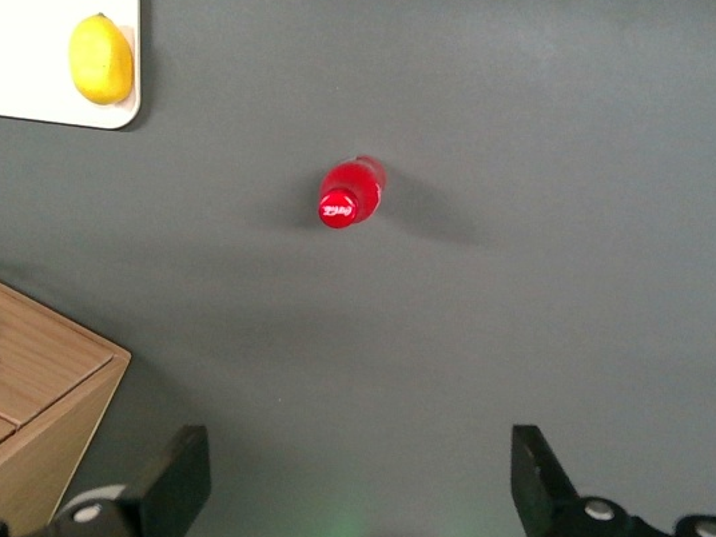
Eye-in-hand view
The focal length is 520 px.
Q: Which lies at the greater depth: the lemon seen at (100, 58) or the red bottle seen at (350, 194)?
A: the lemon
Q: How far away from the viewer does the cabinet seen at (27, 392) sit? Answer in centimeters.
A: 48.0 centimeters
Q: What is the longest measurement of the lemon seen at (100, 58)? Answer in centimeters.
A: 8.2 centimeters
